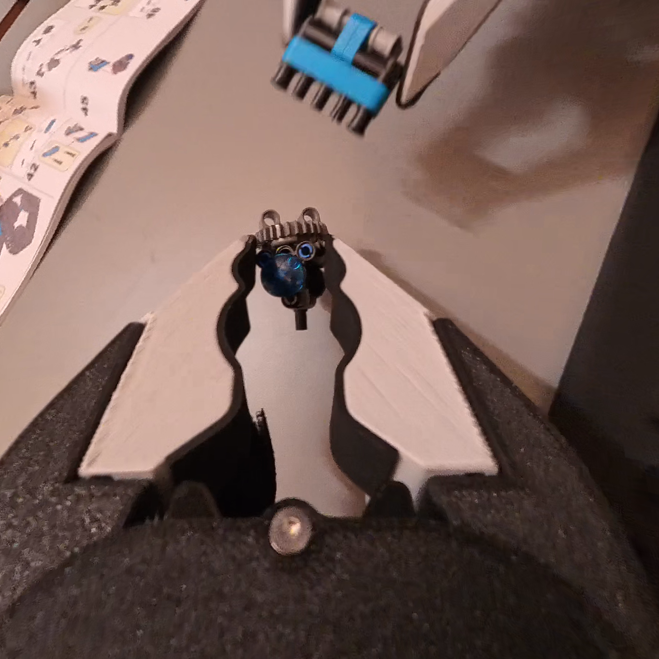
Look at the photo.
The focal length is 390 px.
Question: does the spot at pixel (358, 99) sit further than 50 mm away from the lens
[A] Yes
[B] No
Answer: A

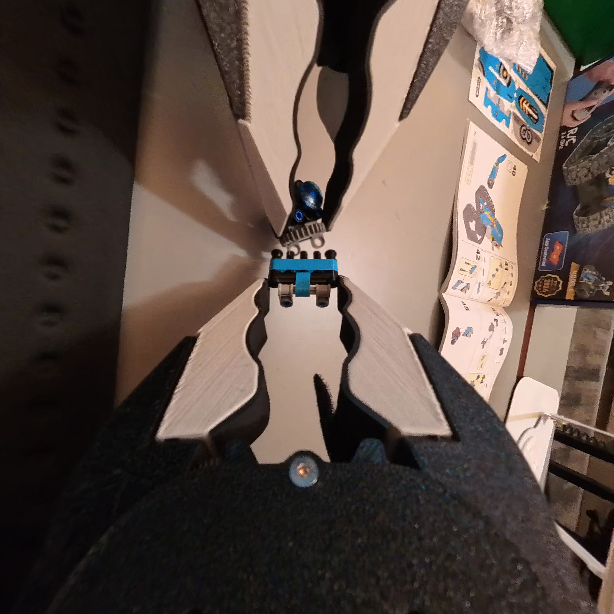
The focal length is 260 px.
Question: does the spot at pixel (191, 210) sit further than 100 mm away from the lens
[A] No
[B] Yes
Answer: B

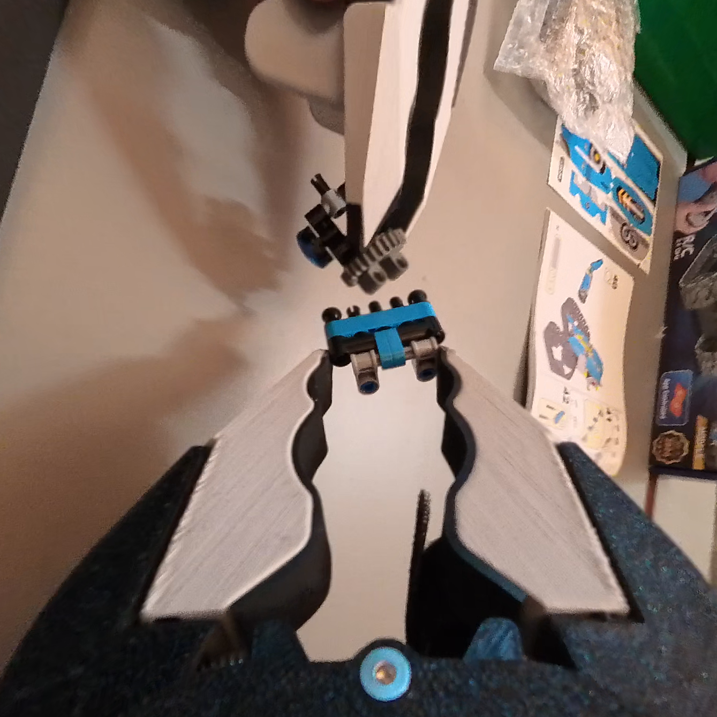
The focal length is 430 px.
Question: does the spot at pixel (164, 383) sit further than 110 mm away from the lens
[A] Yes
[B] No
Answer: A

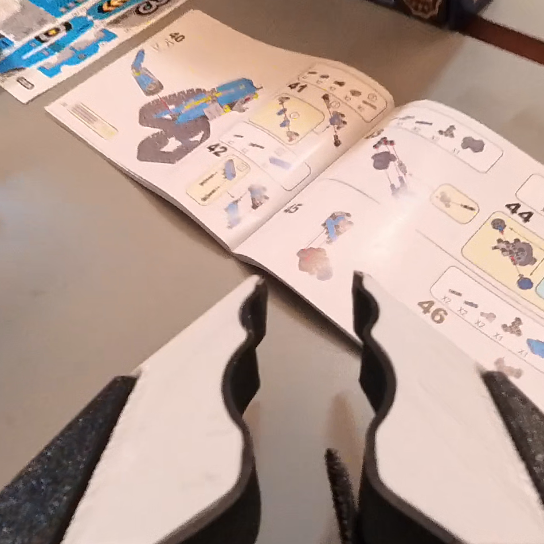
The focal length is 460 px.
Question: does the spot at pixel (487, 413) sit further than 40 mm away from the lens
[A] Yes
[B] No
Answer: A

